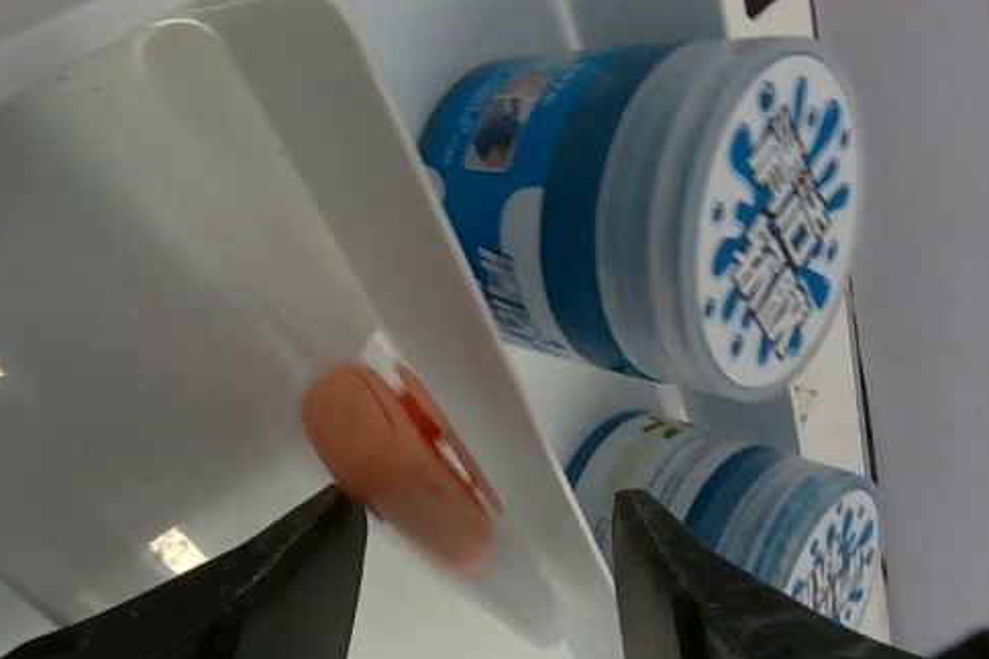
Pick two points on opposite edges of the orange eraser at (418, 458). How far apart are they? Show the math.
Real size ≈ 2.0 cm
Opposite edges: (356, 501), (455, 433)
Apparent size = √((455 - 356)² + (501 - 433)²) = 120 px
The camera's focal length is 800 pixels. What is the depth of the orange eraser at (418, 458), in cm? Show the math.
Distance from the camera = focal length · real size / apparent size = 800 · 2.0 / 120 = 13.3 cm
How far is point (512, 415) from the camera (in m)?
0.157
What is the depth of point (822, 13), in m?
0.301
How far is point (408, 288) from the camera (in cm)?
15.2
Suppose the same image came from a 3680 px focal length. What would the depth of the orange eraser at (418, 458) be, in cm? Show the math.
Distance from the camera = focal length · real size / apparent size = 3680 · 2.0 / 120 = 61.3 cm
